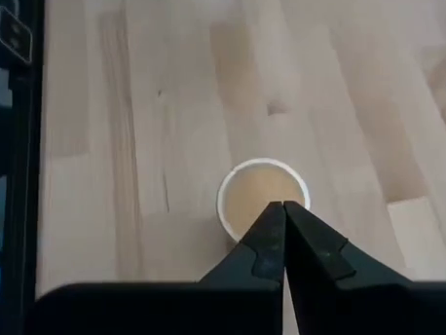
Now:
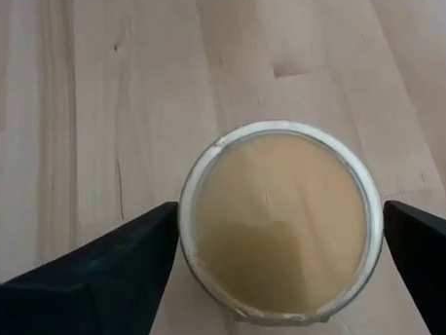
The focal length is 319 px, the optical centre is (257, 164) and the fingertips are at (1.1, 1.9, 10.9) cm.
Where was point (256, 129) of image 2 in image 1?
[255, 164]
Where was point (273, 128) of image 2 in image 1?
[263, 163]
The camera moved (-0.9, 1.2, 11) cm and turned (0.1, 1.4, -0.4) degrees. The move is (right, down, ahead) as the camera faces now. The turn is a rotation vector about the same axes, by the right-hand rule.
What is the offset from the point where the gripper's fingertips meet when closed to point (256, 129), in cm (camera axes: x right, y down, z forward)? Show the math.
In image 1: (255, 164)
Lens distortion: small
Without the rotation = (255, 164) rotated by (-0.1, -1.4, 0.4) degrees = (247, 165)
Parallax in y = 165 − 129 = 36 px
Pixels from centre = 165 − 164 = 1 px
Depth = (focal length × move down − pixels from centre × move ahead) ÷ parallax = (319 × 1.2 − 1 × 11) ÷ 36 = (382.8 − 11) ÷ 36 = 371.8 ÷ 36 = 10.3 cm
Right of the camera = (x − centre x) × depth ÷ focal length = (256 − 257) × 10.3 ÷ 319 = 0.0 cm
Down from the camera = (y − centre y) × depth ÷ focal length = (129 − 164) × 10.3 ÷ 319 = -1.1 cm
Offset = (right, down, depth) − fingertips = (0.0, -1.1, 10.3) − (1.1, 1.9, 10.9) = (-1.1, -3.0, -0.6) cm
Between the fingers? no
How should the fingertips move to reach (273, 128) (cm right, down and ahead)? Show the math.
In image 1: (263, 163)
Lens distortion: small
Without the rotation = (263, 163) rotated by (-0.1, -1.4, 0.4) degrees = (255, 164)
Parallax in y = 164 − 128 = 36 px
Pixels from centre = 164 − 164 = 0 px
Depth = (focal length × move down − pixels from centre × move ahead) ÷ parallax = (319 × 1.2 − 0 × 11) ÷ 36 = (382.8 − 0) ÷ 36 = 382.8 ÷ 36 = 10.6 cm
Right of the camera = (x − centre x) × depth ÷ focal length = (273 − 257) × 10.6 ÷ 319 = 0.5 cm
Down from the camera = (y − centre y) × depth ÷ focal length = (128 − 164) × 10.6 ÷ 319 = -1.2 cm
Offset = (right, down, depth) − fingertips = (0.5, -1.2, 10.6) − (1.1, 1.9, 10.9) = (-0.6, -3.1, -0.3) cm
Between the fingers? no
